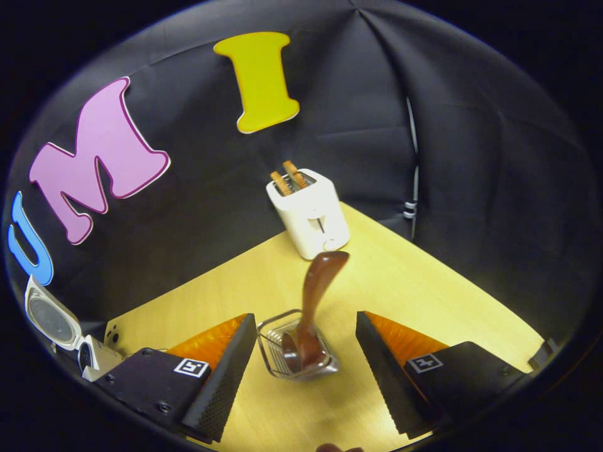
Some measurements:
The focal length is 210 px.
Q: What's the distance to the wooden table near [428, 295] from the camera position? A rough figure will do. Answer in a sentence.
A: I'd say 27 centimetres.
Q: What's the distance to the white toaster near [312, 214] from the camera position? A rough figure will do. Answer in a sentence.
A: I'd say 37 centimetres.
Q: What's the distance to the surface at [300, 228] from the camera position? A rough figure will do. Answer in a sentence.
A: I'd say 39 centimetres.
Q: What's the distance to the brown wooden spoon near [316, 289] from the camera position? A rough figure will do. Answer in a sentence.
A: I'd say 16 centimetres.
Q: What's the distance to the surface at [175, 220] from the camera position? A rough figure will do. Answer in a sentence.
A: I'd say 41 centimetres.
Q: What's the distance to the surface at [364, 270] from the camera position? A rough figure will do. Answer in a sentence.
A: I'd say 37 centimetres.
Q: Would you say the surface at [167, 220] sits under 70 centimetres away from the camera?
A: Yes
